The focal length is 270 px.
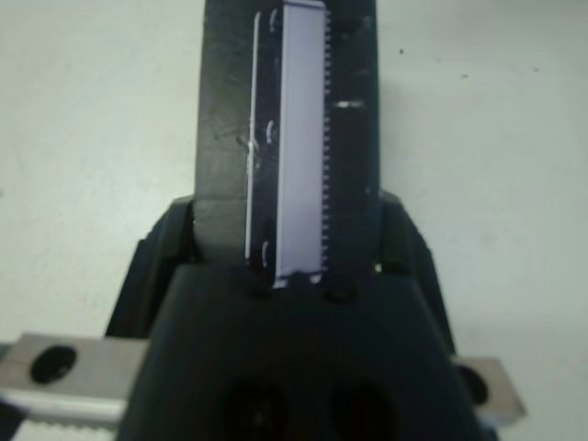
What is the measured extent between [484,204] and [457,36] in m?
0.09

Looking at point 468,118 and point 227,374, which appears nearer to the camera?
point 227,374

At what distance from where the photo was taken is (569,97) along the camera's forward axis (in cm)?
12.5

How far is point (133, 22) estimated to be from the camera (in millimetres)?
154

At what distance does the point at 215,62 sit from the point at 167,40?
0.281ft

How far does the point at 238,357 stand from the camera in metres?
0.04

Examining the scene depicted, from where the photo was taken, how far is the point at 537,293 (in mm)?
110

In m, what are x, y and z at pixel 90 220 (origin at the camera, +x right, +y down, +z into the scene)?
(-0.089, 0.000, 0.128)

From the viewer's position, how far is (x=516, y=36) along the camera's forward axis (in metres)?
0.13

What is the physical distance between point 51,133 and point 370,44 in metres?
0.16

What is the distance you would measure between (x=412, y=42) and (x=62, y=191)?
0.621 feet

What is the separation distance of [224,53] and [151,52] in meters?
0.09

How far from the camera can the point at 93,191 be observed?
0.429 ft

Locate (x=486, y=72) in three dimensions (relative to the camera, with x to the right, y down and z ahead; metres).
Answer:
(0.101, -0.073, 0.130)

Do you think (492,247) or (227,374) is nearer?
(227,374)

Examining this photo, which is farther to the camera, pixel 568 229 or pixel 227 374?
pixel 568 229

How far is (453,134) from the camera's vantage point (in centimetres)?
12.5

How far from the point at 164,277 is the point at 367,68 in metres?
0.09

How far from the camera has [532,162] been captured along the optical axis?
0.392 ft

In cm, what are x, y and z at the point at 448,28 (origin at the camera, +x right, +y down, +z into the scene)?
(8.8, -10.0, 13.8)

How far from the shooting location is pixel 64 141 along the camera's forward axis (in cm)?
13.7
